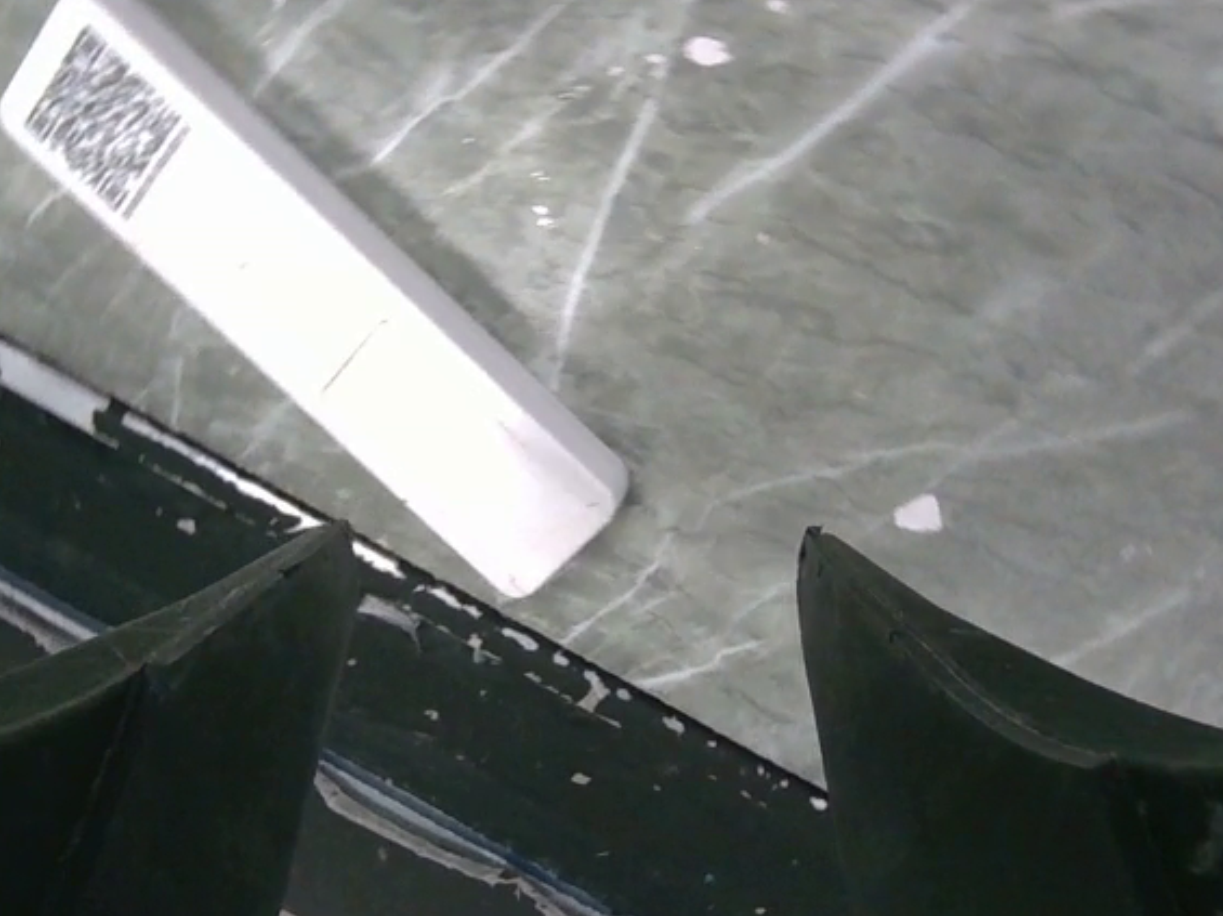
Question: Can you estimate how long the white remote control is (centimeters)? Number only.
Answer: 14.7

